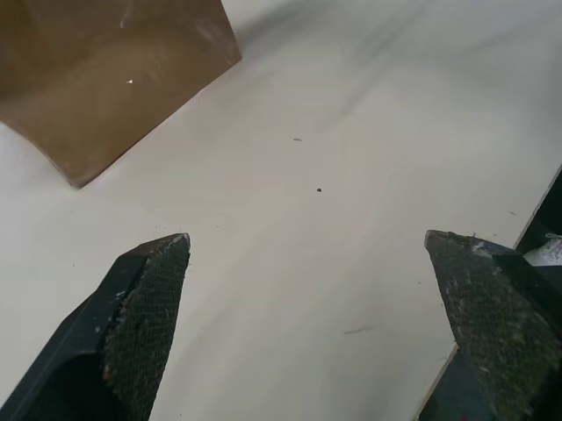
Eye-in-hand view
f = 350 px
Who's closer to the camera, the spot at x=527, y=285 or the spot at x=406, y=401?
spot at x=527, y=285
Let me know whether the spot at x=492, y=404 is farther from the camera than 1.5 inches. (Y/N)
Y
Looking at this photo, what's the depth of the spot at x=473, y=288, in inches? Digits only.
3.1
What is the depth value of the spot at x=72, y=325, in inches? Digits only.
2.4
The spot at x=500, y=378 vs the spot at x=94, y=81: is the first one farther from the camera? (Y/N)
N
